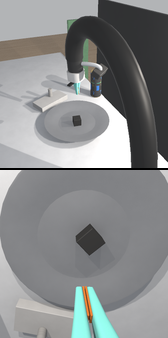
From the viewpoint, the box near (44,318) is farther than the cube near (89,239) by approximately 3 inches.
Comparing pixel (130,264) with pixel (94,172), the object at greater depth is pixel (130,264).
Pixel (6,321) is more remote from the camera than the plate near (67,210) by 4 inches.
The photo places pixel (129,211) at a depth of 9 inches.
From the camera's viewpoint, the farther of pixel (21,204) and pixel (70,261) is pixel (70,261).
